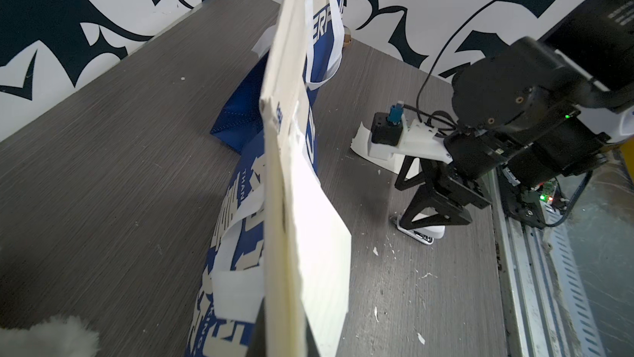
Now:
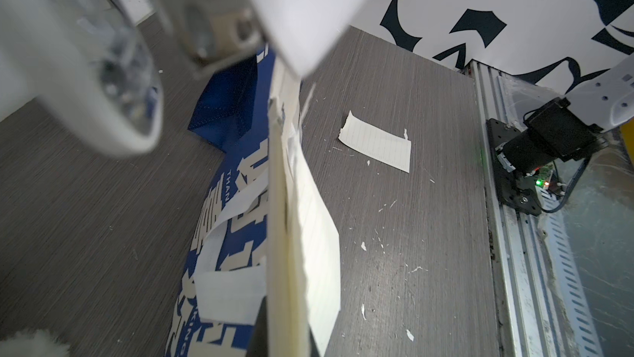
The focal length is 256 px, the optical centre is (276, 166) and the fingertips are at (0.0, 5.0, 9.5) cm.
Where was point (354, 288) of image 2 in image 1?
[367, 291]
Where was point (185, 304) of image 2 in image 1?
[203, 300]
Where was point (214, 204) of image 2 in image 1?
[231, 203]
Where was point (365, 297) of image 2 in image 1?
[377, 300]
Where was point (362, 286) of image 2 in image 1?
[375, 289]
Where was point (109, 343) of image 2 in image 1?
[135, 333]
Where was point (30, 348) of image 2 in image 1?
[64, 332]
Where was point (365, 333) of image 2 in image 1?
[378, 335]
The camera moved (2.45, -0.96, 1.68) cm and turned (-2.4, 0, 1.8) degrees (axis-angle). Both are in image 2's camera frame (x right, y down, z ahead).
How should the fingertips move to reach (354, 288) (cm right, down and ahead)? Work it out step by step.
Same point in image 1: (367, 291)
Lens distortion: small
Without the rotation = (367, 291) rotated by (2.4, 0, -1.8) degrees = (369, 275)
Shift in x = 369 - 354 = 15 px
Pixels from centre = 369 - 276 = 93 px
Depth = (focal length * move right - pixels from centre * move ahead) / shift = (256 * 2.45 - 93 * 1.68) / 15 = (627.2 - 156.24) / 15 = 470.96 / 15 = 31.4 cm
Right of the camera ≈ 9.6 cm
Down from the camera ≈ 14.1 cm
Offset = (right, down, depth) - fingertips = (9.6, 14.1, 31.4) - (0.0, 5.0, 9.5) = (9.6, 9.1, 21.9) cm
Between the fingers? no
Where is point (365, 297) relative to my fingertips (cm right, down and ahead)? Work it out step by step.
Same point in image 1: (377, 300)
Lens distortion: small
Without the rotation = (377, 300) rotated by (2.4, 0, -1.8) degrees = (379, 283)
Shift in x = 379 - 365 = 14 px
Pixels from centre = 379 - 276 = 103 px
Depth = (focal length * move right - pixels from centre * move ahead) / shift = (256 * 2.45 - 103 * 1.68) / 14 = (627.2 - 173.04) / 14 = 454.16 / 14 = 32.4 cm
Right of the camera ≈ 11.2 cm
Down from the camera ≈ 15.6 cm
Offset = (right, down, depth) - fingertips = (11.2, 15.6, 32.4) - (0.0, 5.0, 9.5) = (11.2, 10.6, 22.9) cm
Between the fingers? no
